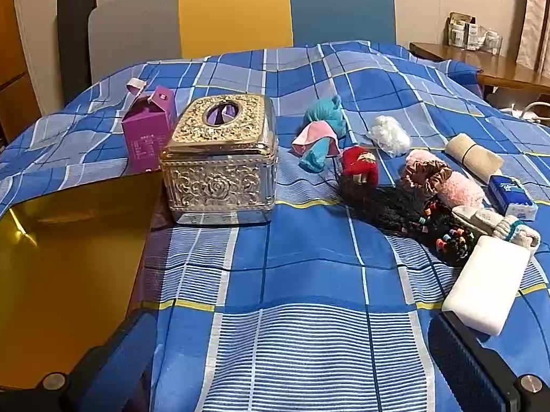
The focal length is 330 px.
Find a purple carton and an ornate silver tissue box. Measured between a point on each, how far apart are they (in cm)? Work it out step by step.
Purple carton: at (148, 134), depth ≈ 36.0 cm
Ornate silver tissue box: at (219, 169), depth ≈ 31.7 cm
Gap across the image ≈ 11.4 cm
Depth gap = 36.0 - 31.7 = 4.3 cm
Distance = sqrt(gap across the image^2 + depth gap^2) = sqrt(11.4^2 + 4.3^2) = 12.2 cm
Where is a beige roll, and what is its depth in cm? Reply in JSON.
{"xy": [472, 155], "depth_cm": 44.8}
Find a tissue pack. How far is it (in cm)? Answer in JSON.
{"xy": [511, 196], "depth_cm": 36.3}
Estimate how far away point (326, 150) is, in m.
0.449
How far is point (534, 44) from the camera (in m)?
1.128
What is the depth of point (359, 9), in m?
0.953
